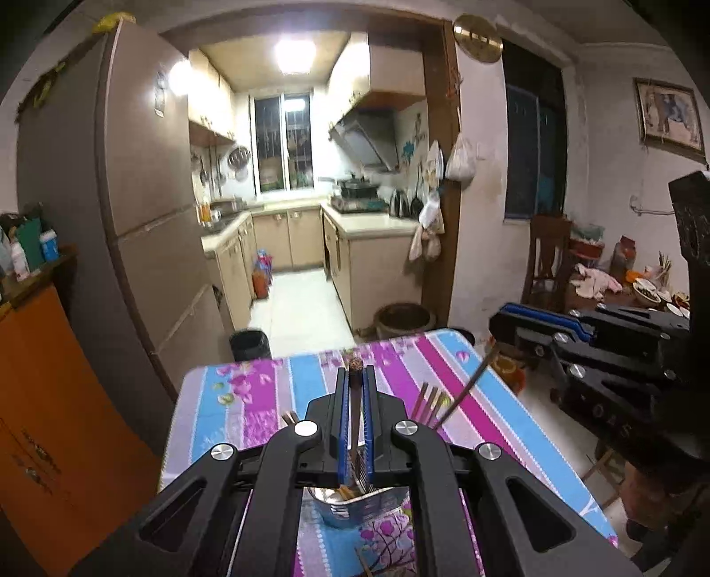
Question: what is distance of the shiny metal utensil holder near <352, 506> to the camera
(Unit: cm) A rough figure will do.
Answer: Depth: 26 cm.

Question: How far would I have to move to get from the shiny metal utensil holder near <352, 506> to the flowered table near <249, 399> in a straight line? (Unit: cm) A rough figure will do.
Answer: It's about 38 cm.

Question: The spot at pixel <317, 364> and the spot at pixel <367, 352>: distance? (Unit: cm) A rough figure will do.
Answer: 14 cm

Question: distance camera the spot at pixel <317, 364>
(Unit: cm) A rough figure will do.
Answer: It's about 67 cm away.

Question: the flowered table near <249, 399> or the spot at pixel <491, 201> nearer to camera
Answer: Going with the flowered table near <249, 399>.

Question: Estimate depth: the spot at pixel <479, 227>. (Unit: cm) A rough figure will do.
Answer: I'd say 144 cm.

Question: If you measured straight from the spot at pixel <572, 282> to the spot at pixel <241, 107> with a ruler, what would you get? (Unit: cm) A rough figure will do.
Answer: Around 361 cm.

